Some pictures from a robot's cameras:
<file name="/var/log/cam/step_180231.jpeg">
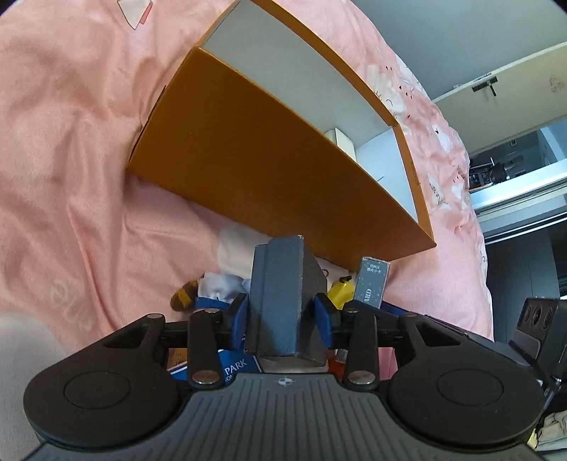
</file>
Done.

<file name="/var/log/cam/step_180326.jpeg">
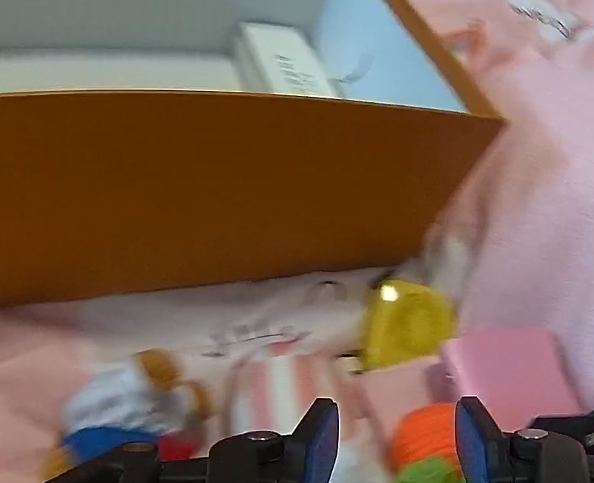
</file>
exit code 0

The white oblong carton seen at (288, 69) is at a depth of 0.381 m.
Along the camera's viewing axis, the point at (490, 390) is 0.241 m out.
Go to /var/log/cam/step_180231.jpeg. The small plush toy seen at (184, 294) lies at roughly 0.188 m from the camera.
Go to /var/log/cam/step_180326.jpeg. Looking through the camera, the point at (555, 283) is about 0.286 m away.
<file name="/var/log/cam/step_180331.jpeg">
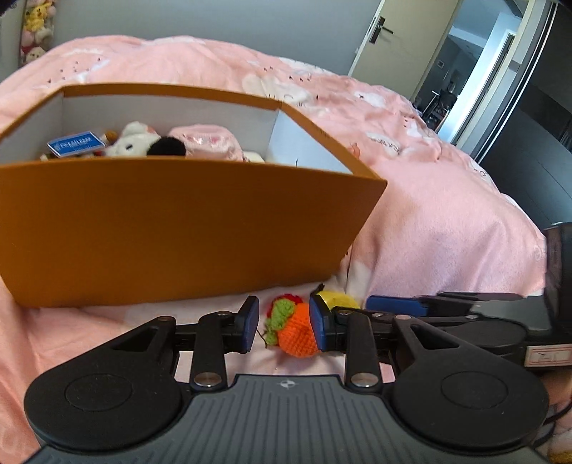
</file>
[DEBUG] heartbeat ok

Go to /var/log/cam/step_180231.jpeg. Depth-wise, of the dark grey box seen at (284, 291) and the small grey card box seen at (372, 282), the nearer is the dark grey box.
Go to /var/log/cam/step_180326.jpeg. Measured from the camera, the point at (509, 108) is 0.341 m away.
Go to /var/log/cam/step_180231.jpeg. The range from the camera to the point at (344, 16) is 0.393 m.
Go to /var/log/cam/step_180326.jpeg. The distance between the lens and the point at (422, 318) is 0.303 m.
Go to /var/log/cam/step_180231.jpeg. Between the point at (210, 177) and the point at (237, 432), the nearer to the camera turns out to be the point at (237, 432).
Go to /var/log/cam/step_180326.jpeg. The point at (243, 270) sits 0.283 m from the camera.
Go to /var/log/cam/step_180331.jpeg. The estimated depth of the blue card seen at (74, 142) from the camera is 0.183 m.
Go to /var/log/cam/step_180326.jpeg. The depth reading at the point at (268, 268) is 0.289 m.
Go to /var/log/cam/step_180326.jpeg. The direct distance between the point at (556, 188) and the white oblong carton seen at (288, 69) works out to 0.197 m.
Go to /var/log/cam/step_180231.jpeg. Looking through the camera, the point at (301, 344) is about 0.126 m away.
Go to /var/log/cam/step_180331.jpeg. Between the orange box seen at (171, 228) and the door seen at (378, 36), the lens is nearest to the orange box.
